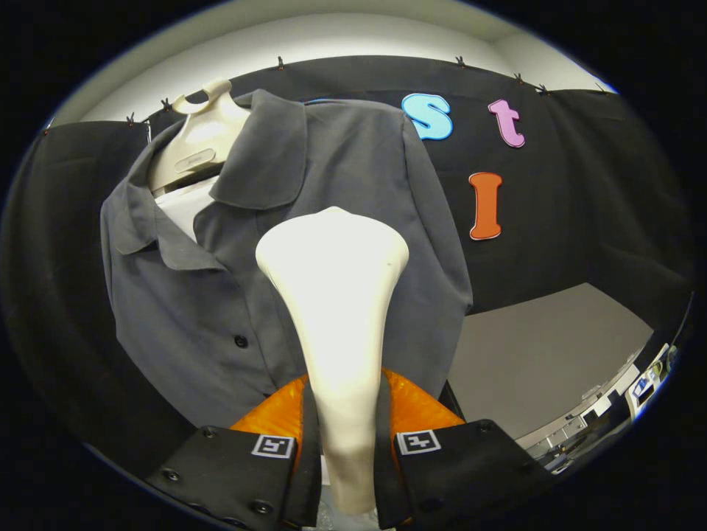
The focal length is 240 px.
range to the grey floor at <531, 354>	11.9 inches.
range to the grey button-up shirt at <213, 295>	8.0 inches.
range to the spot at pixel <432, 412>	3.2 inches.
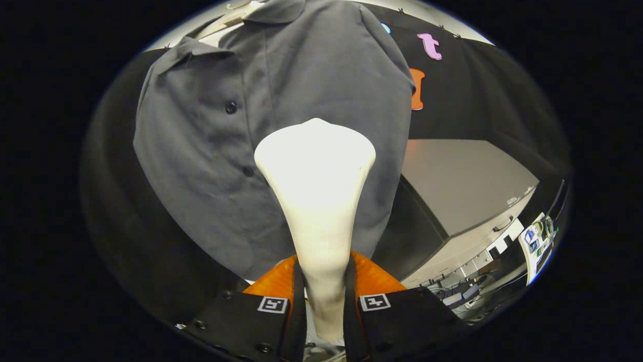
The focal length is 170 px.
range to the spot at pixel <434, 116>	34.9 inches.
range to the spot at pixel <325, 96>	6.8 inches.
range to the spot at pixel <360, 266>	4.2 inches.
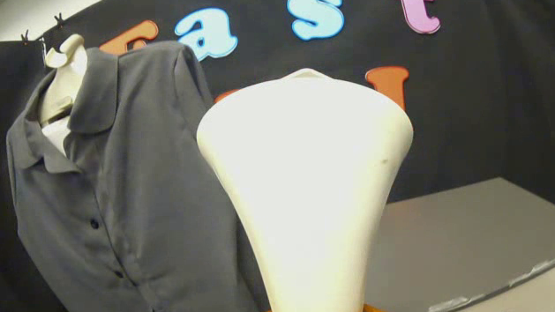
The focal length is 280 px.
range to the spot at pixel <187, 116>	12.6 inches.
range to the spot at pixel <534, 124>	34.6 inches.
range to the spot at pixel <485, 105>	39.1 inches.
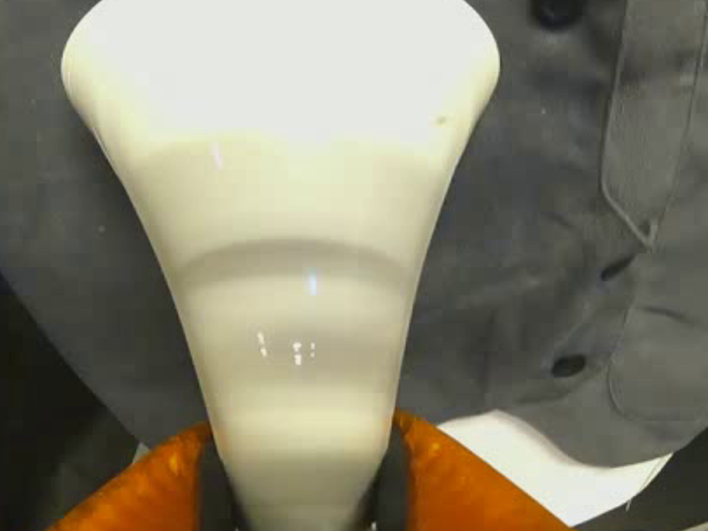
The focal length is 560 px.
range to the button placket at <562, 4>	5.6 inches.
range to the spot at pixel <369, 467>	4.7 inches.
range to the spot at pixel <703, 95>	6.5 inches.
